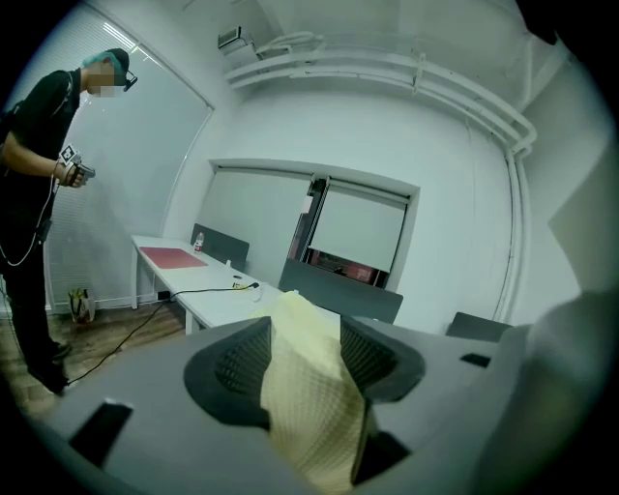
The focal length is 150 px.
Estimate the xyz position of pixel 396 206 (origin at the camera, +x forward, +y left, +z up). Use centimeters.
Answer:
(108.0, -71.0, 33.0)

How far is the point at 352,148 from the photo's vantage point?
3.334ft

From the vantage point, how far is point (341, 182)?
3.831ft

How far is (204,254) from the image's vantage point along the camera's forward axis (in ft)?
3.899

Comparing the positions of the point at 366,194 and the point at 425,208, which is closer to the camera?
the point at 425,208

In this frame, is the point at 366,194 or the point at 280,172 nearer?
the point at 366,194

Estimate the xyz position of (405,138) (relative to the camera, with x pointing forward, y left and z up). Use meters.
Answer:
(0.921, -0.798, 0.900)

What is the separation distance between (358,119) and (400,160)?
1.833 ft

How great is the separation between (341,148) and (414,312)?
4.423 ft

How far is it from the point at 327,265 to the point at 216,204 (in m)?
1.388

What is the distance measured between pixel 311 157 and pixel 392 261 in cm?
106.7

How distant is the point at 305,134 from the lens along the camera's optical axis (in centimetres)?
112.5

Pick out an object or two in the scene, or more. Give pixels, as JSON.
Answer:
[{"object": "clothing", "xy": [310, 387]}]

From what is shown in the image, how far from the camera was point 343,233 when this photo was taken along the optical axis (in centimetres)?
116.7

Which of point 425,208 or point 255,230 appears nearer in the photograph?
point 425,208

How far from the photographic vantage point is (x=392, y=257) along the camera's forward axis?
1.069 metres

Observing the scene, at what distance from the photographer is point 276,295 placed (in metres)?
0.910

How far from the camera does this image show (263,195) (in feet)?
4.318
